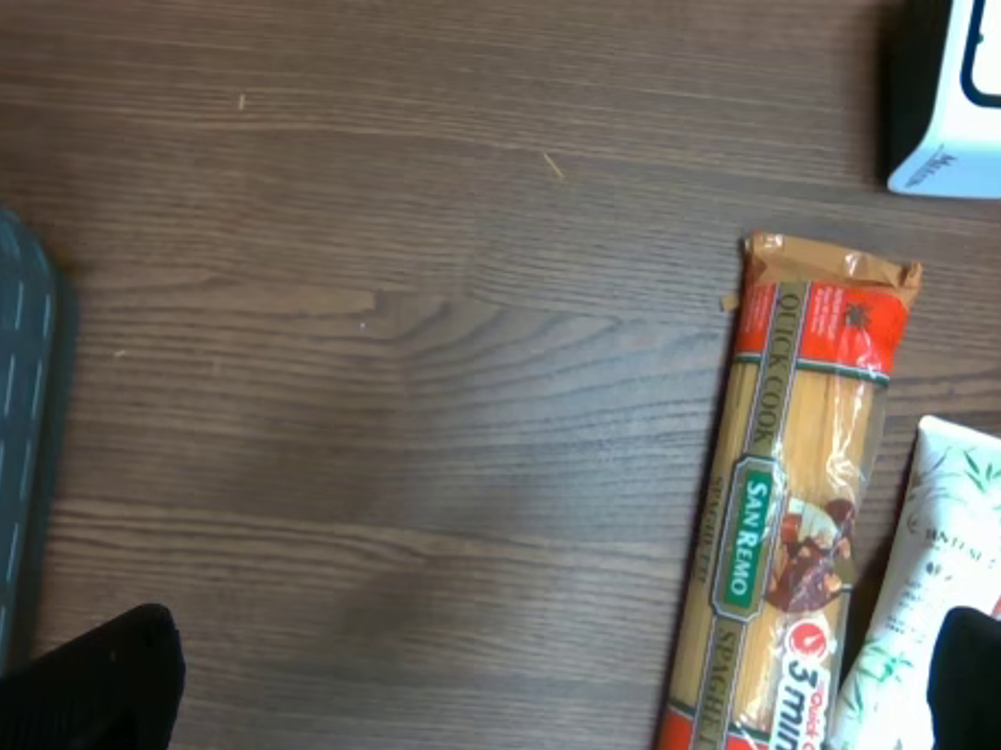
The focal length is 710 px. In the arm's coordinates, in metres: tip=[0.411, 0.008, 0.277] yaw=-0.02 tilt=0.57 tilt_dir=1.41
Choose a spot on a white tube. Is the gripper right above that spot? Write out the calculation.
White tube: pixel (988, 484)
Going straight down, the gripper lands at: (496, 515)
Gap right in the picture ≈ 0.245 m
Gap up in the picture ≈ 0.019 m
Picture right, in the arm's axes = (cos(yaw), sin(yaw)) = (cos(-0.02), sin(-0.02)) = (1.000, -0.020)
Picture up, in the arm's axes = (-sin(yaw), cos(yaw)) = (0.020, 1.000)
Move = gap right · picture right + gap up · picture up = 0.245 · (1.000, -0.020) + 0.019 · (0.020, 1.000) = (0.245, 0.014) m
Goal = tip + move = (0.411, 0.008) + (0.245, 0.014) = (0.656, 0.022) m
Distance to move = √(0.245² + 0.014²) = 0.245 m
Lined up (within 0.02 m)? 0.245 ≥ 0.02, so no
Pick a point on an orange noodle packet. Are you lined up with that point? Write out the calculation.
Orange noodle packet: pixel (829, 296)
Going straight down, the gripper lands at: (496, 515)
Gap right in the picture ≈ 0.165 m
Gap up in the picture ≈ 0.112 m
Picture right, in the arm's axes = (cos(yaw), sin(yaw)) = (cos(-0.02), sin(-0.02)) = (1.000, -0.020)
Picture up, in the arm's axes = (-sin(yaw), cos(yaw)) = (0.020, 1.000)
Move = gap right · picture right + gap up · picture up = 0.165 · (1.000, -0.020) + 0.112 · (0.020, 1.000) = (0.167, 0.109) m
Goal = tip + move = (0.411, 0.008) + (0.167, 0.109) = (0.578, 0.117) m
Distance to move = √(0.167² + 0.109²) = 0.199 m
Lined up (within 0.02 m)? 0.199 ≥ 0.02, so no
